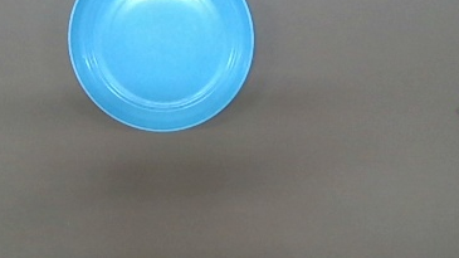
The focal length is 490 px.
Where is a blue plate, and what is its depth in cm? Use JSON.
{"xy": [160, 37], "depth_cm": 53.7}
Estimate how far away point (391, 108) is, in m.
0.57
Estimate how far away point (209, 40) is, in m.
0.54
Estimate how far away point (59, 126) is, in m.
0.56
